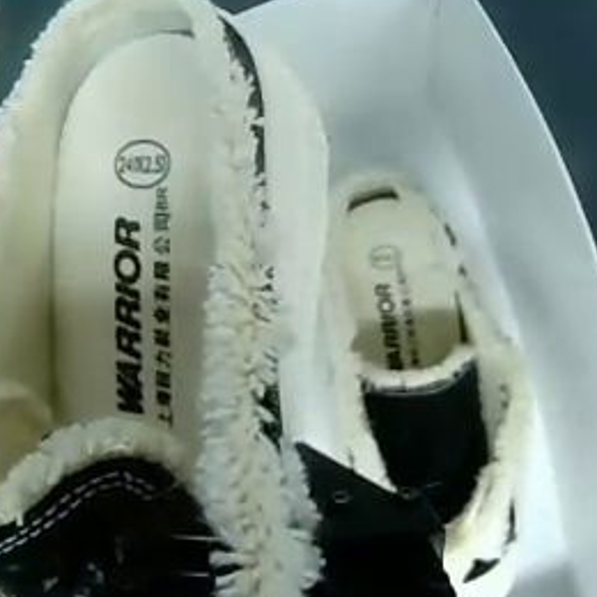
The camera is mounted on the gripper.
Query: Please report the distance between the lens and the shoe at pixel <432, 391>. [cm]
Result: 19.9 cm
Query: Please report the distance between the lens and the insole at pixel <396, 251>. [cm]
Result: 22.4 cm
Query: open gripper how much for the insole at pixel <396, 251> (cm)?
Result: 5.1 cm
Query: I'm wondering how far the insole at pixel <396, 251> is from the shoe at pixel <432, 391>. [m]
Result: 0.067 m
